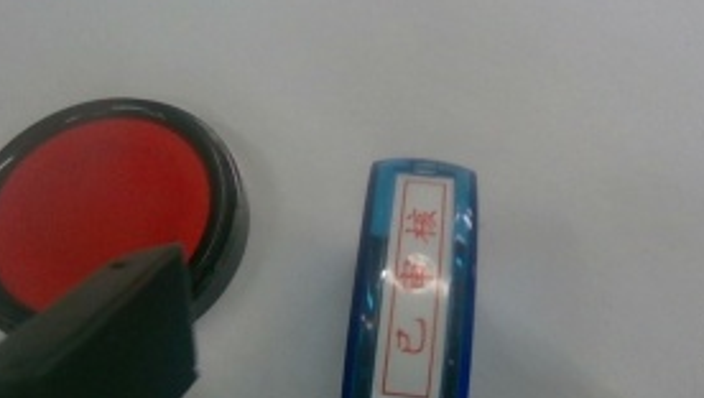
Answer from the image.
how far away is the surface at <580, 348> from the camera in this shot
In m, please. No need to be exact.
roughly 0.13 m
If you stretched a string from the surface at <144, 72> straight to the surface at <286, 338>, how long would it be (m)? No need to be exact.
roughly 0.10 m
does the camera sit more than 0.4 m from the surface at <144, 72>
Answer yes or no.
no
Length of the straight line joining the surface at <274, 24> and the surface at <674, 70> (m)? No need to be exact.
roughly 0.13 m
Along the camera's optical axis, how much farther is the surface at <274, 24> than the surface at <286, 338> (m)? No need to be exact.
roughly 0.05 m
From the camera's point of view, is the surface at <700, 312> more than 0.068 m away? Answer yes or no.
yes
